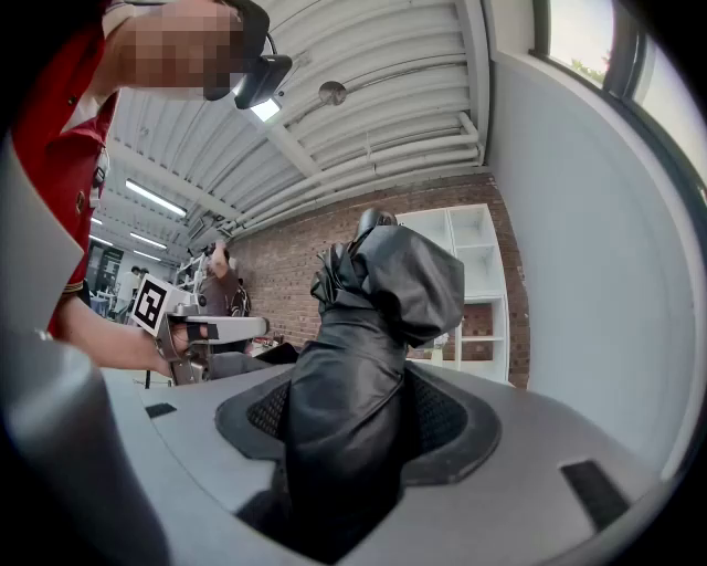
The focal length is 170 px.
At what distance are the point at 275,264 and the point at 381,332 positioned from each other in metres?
2.467

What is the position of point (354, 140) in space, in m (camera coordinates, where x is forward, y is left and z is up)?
(1.560, 0.019, 1.597)

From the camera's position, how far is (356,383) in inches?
2.96

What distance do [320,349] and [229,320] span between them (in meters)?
0.160

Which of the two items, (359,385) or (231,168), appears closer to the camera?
(359,385)

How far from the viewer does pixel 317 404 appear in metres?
0.070

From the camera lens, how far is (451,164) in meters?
1.315

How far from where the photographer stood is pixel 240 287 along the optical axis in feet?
5.039

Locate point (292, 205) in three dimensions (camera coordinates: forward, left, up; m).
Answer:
(2.039, 0.850, 1.028)

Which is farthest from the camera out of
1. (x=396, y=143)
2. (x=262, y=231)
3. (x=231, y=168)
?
(x=262, y=231)

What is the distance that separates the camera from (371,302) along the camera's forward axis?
0.315 ft

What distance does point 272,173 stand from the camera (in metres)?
1.949

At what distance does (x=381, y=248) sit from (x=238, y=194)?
10.818 feet

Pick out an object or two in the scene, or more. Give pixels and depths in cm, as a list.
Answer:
- umbrella (370, 333): 9.1 cm

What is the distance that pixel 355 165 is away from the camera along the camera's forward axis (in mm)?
1447

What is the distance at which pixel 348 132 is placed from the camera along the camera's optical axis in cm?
143.9

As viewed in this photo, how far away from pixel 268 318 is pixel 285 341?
1.440ft

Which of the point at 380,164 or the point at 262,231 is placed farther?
the point at 262,231
